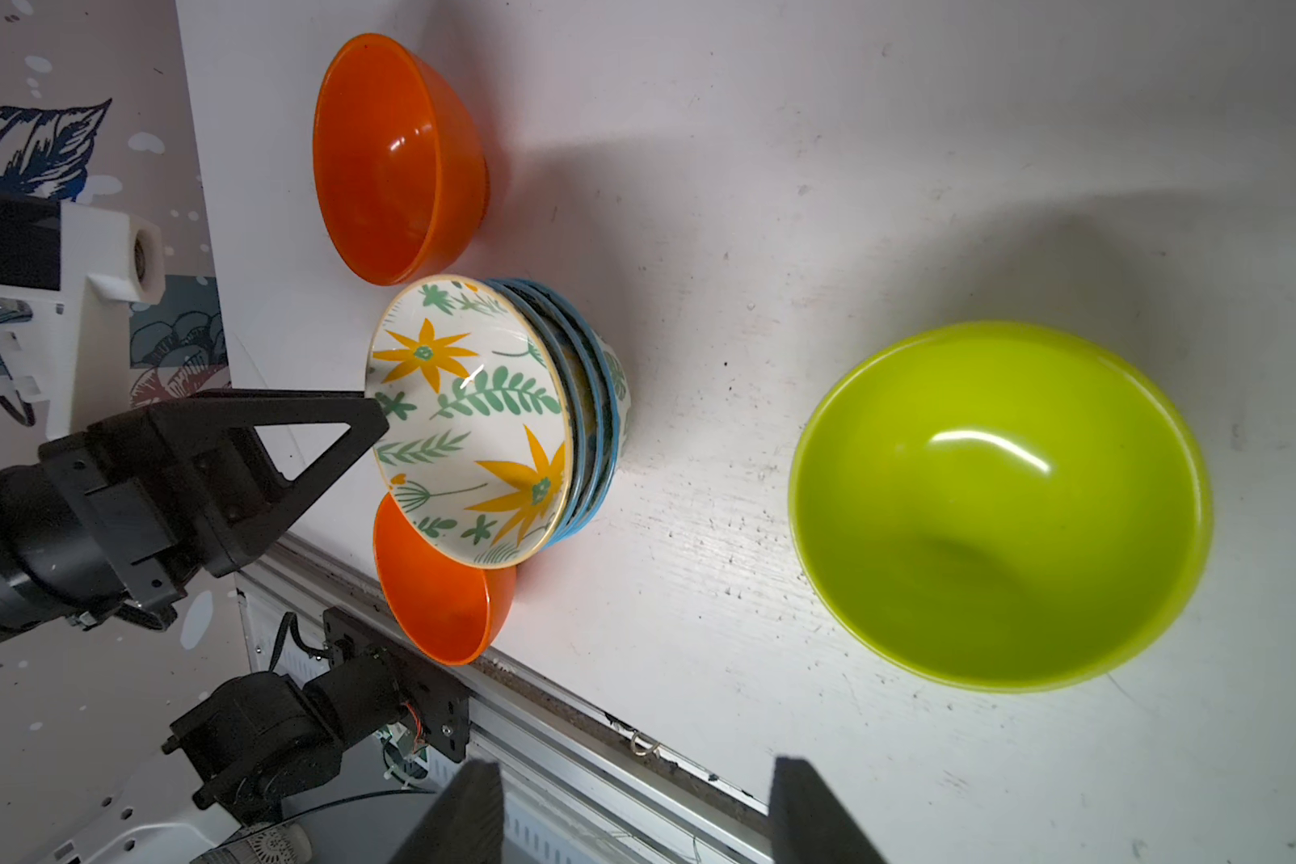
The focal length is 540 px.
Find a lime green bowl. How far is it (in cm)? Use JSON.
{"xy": [1000, 509], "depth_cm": 20.3}
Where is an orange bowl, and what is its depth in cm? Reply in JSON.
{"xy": [397, 142], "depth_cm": 31.4}
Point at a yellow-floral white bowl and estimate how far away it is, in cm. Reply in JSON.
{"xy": [473, 452], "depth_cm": 28.1}
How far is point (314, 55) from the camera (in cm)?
37.5
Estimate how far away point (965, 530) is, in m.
0.212
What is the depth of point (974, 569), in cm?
21.2
